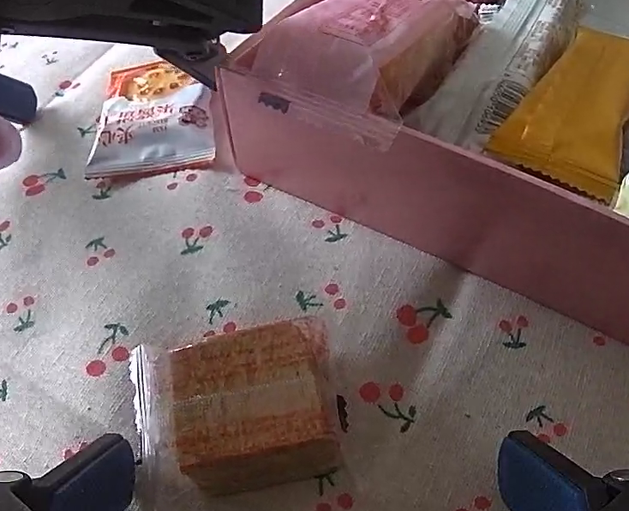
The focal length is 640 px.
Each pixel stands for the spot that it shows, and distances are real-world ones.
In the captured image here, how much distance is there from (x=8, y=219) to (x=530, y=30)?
21.1 centimetres

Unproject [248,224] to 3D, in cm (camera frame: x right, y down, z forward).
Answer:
(-2.1, -1.0, 20.9)

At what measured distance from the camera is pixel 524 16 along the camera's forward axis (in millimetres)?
233

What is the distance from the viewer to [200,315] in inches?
7.36

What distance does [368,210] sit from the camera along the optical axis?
0.199 meters

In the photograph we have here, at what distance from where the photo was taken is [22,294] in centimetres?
19.6

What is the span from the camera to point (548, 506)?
0.334 feet

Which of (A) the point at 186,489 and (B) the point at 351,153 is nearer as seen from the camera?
(A) the point at 186,489

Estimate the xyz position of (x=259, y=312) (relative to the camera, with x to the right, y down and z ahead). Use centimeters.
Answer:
(-1.6, 1.7, 18.6)

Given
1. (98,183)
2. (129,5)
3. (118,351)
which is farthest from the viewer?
(98,183)

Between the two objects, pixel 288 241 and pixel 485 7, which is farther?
pixel 485 7

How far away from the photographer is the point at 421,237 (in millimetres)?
195

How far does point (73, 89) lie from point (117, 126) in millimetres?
55

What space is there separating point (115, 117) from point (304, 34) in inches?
3.72

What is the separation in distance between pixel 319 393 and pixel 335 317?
0.129 feet

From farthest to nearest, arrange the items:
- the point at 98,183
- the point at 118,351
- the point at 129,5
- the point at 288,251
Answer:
the point at 98,183 → the point at 288,251 → the point at 118,351 → the point at 129,5

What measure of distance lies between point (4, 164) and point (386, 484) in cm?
13.5

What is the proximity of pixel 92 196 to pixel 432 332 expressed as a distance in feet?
0.425

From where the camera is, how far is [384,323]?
182mm

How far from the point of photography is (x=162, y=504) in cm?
14.9

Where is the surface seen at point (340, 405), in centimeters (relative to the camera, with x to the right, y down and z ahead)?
(0.7, 3.9, 16.6)

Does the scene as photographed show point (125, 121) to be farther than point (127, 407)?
Yes

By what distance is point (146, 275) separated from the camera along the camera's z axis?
198mm
